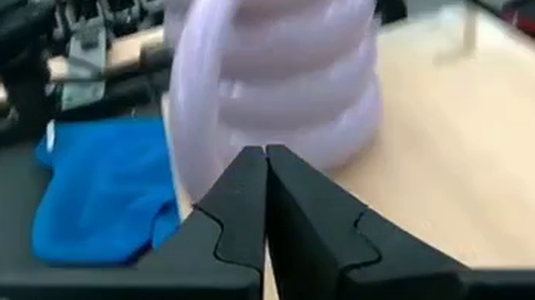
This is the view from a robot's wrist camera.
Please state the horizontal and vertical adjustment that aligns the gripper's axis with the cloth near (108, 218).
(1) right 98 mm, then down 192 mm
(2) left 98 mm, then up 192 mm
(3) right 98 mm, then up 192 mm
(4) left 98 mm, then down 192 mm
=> (4)
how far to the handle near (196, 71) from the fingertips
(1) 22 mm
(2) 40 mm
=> (2)
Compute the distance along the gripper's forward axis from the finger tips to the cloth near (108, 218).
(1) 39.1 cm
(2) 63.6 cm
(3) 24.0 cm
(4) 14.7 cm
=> (3)
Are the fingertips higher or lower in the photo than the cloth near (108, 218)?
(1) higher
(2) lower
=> (1)
